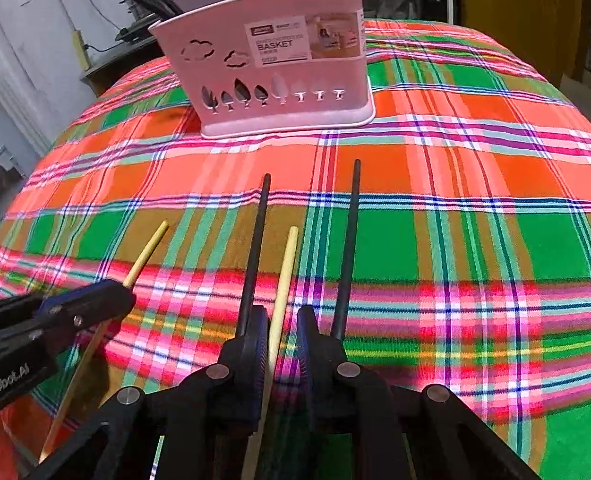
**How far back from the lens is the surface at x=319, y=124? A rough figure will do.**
Around 0.20 m

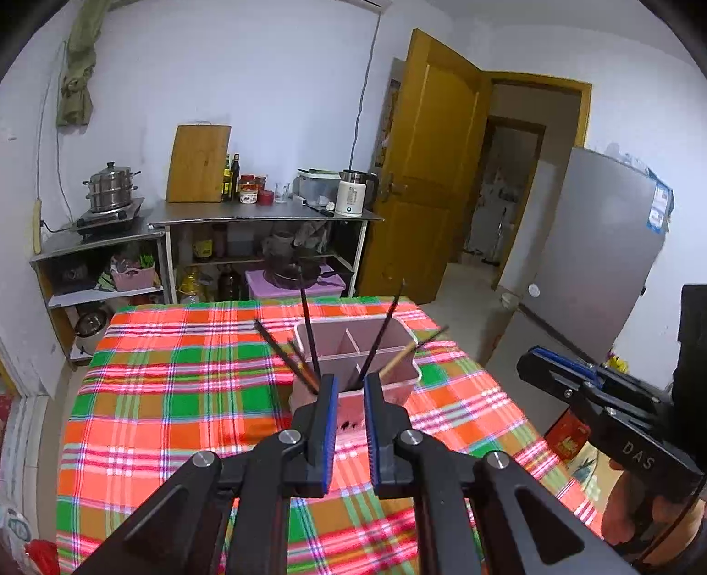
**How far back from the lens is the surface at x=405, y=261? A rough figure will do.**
Around 1.95 m

